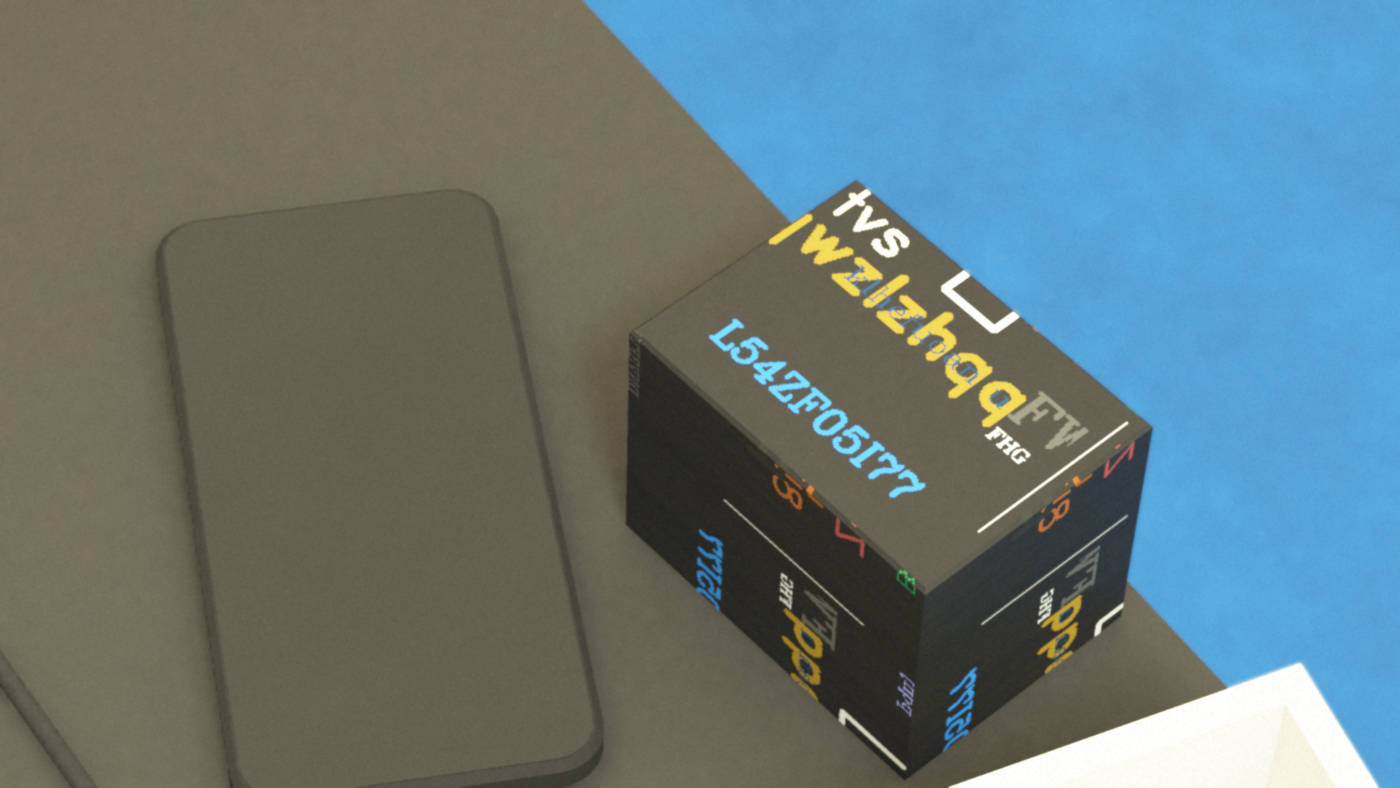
Of the two, the box at (882, 475) and point (1261, 673), the farther is point (1261, 673).
The camera sees the phone at (374, 501) at a depth of 0.84 m.
The estimated depth of point (1081, 543) from the camera is 0.80 m.
In this image, the depth of point (979, 434) is roughly 0.79 m.
